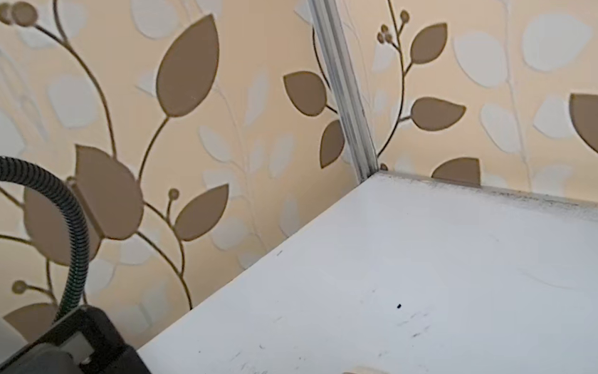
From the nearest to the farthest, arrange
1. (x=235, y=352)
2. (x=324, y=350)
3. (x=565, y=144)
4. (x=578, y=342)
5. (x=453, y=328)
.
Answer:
(x=578, y=342) < (x=453, y=328) < (x=324, y=350) < (x=235, y=352) < (x=565, y=144)

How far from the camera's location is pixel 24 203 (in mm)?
613

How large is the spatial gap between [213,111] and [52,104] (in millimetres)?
225

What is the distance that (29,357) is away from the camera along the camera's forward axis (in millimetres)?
152

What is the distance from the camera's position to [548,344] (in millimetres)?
427

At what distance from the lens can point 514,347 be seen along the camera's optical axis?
17.22 inches

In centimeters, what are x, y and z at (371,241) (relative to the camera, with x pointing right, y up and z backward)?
(10.6, -7.5, -68.1)

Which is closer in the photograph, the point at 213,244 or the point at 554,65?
the point at 554,65

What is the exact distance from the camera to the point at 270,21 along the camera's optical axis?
792 millimetres

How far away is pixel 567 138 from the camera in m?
0.605

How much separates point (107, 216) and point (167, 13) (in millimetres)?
280

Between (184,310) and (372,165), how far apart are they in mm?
427

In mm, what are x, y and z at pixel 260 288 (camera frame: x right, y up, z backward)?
(-53, -137, -671)

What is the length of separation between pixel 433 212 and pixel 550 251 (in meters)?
0.183

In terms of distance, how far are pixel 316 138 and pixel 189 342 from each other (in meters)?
0.416

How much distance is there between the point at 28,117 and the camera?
23.86 inches

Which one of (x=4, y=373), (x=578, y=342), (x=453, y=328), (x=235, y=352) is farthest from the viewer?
(x=235, y=352)

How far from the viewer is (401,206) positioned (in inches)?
29.21

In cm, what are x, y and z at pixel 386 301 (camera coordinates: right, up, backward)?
(10.4, -12.8, -55.5)

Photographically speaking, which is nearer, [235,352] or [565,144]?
[235,352]

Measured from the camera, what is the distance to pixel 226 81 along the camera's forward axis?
2.492 feet

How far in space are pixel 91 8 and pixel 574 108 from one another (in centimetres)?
61.5

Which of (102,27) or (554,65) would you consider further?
(102,27)
